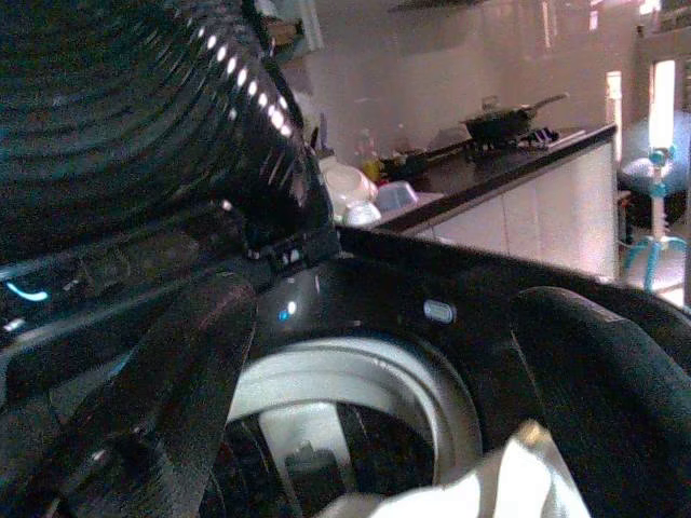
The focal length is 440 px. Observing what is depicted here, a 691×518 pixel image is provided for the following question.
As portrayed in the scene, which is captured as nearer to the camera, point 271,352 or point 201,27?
point 201,27

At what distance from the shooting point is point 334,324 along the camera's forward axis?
1.750ft

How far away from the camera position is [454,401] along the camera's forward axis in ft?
1.371

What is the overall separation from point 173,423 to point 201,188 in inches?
15.04

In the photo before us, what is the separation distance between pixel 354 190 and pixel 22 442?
1.025 metres

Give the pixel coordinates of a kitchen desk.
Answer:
(497,174)

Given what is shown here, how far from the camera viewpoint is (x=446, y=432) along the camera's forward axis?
16.10 inches

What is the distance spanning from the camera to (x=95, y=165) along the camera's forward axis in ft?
1.141

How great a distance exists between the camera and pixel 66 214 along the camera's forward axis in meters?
0.356

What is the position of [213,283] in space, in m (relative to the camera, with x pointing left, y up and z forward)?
(0.029, -0.005, 0.093)

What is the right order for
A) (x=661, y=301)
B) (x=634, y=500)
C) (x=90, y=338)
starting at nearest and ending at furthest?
(x=634, y=500), (x=661, y=301), (x=90, y=338)

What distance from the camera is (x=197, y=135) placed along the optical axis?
1.282 ft

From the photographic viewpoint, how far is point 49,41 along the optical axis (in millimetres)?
323

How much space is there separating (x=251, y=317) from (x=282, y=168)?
0.385 meters

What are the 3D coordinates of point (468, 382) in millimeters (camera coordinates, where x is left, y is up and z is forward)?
(-110, -115, 408)

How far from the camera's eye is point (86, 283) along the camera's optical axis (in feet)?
1.310

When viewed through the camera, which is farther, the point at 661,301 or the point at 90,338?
the point at 90,338

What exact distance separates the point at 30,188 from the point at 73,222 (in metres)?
0.044
